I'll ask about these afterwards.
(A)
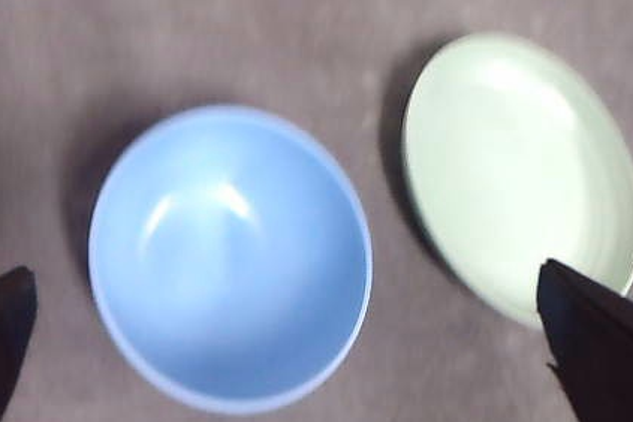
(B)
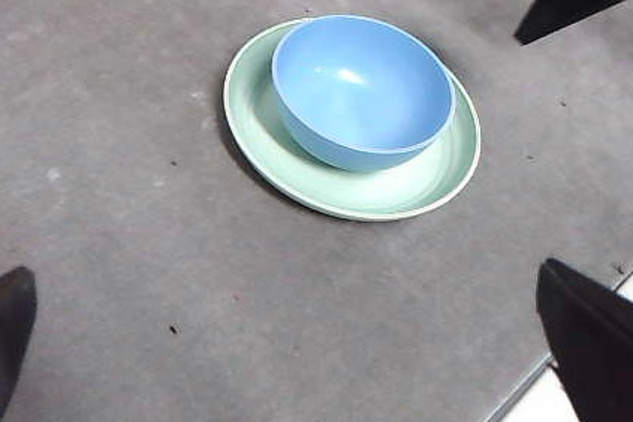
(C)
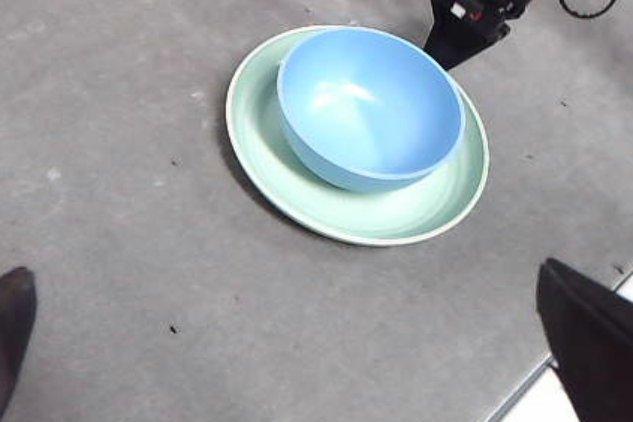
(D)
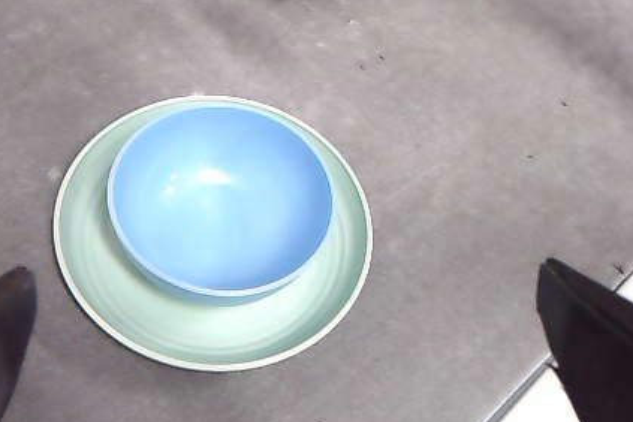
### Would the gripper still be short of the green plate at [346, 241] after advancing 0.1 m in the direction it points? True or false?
True

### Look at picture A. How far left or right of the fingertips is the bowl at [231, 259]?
Left by 0.032 m

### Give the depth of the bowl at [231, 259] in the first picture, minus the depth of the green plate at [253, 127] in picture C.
-0.139 m

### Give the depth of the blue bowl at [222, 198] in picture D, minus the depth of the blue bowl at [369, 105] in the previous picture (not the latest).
-0.075 m

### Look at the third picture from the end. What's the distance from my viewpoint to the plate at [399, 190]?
Roughly 0.496 m

